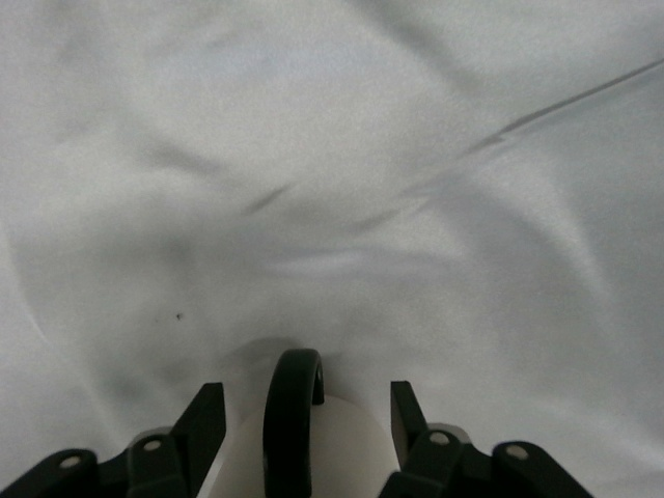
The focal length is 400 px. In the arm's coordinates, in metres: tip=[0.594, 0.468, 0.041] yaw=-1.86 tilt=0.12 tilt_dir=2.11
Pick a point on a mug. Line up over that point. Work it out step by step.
Mug: at (352, 447)
Spot straight below the gripper: (307, 396)
Error right in the image ≈ 0.018 m
Error up in the image ≈ -0.023 m
Image right, in the arm's axes = (cos(yaw), sin(yaw)) = (cos(-1.86), sin(-1.86)) = (-0.285, -0.958)
Image up, in the arm's axes = (-sin(yaw), cos(yaw)) = (0.958, -0.285)
Move = error right × image right + error up × image up = 0.018 × (-0.285, -0.958) + (-0.023) × (0.958, -0.285) = (-0.027, -0.011) m
New position = tip + move = (0.594, 0.468) + (-0.027, -0.011) = (0.567, 0.457) m
Length of the move = √((-0.027)² + (-0.011)²) = 0.029 m
Lined up already (within 0.02 m)? 0.029 ≥ 0.02, so no
